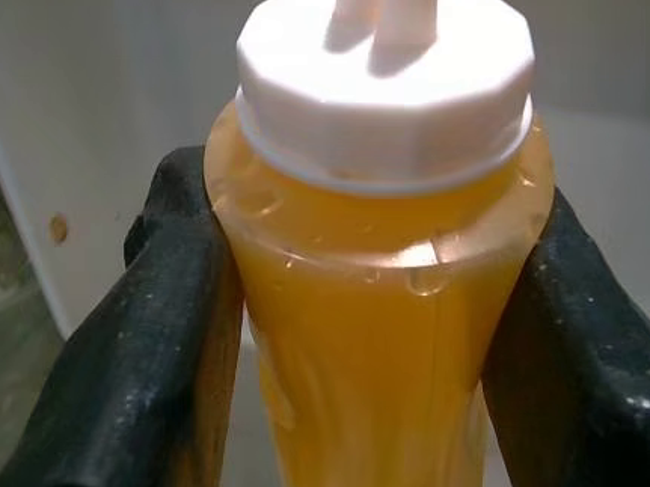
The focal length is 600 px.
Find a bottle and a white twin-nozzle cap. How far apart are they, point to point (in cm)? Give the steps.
Bottle: pixel (379, 163), depth: about 6.0 cm
White twin-nozzle cap: pixel (386, 73), depth: about 6.0 cm
Gap in the image plane: about 0.9 cm
Depth gap = 6.0 - 6.0 = 0.0 cm
Total distance = sqrt(gap in the image plane^2 + depth gap^2) = sqrt(0.9^2 + 0.0^2) = 0.9 cm
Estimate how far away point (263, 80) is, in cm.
6.3
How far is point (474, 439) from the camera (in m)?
0.089
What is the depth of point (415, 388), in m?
0.074
